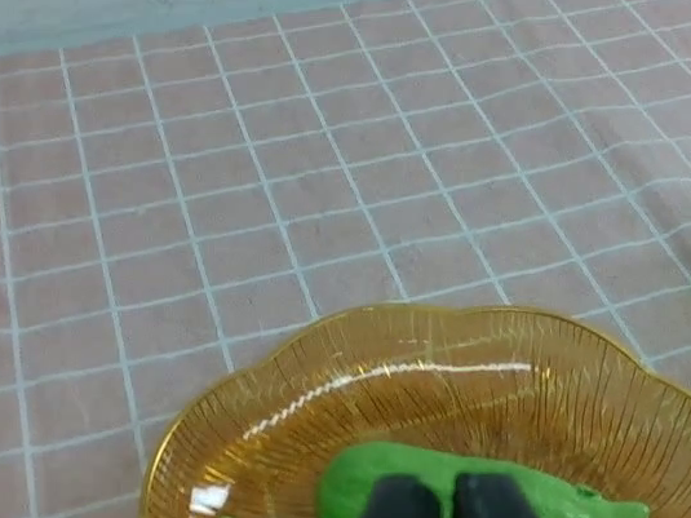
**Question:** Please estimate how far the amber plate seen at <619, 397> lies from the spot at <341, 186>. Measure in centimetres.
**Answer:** ~21.3 centimetres

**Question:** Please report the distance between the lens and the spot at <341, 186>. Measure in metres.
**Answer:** ~0.635 metres

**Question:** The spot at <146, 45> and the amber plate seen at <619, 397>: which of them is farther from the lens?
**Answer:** The spot at <146, 45>

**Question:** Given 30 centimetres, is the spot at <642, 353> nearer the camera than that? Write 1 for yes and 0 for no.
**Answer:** 0

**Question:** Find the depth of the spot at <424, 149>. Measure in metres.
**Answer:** ~0.663 metres

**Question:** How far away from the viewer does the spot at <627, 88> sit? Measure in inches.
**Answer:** ~28.0 inches

